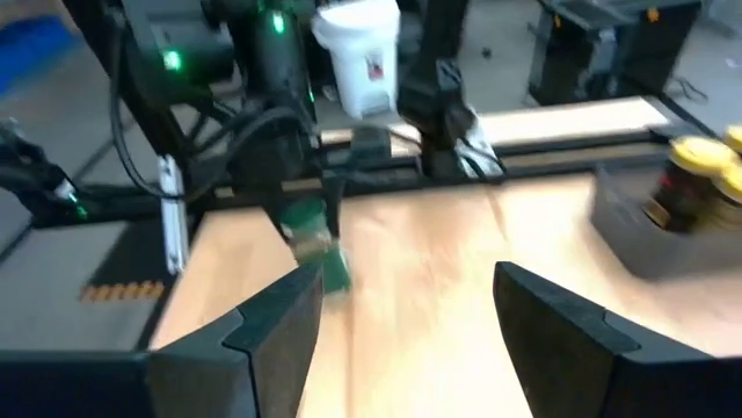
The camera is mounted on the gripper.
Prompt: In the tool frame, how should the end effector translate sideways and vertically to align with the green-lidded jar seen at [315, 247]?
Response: 67 mm to the left; 107 mm down

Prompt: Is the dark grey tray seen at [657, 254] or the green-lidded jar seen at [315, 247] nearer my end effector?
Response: the green-lidded jar

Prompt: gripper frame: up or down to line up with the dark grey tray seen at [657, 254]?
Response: down

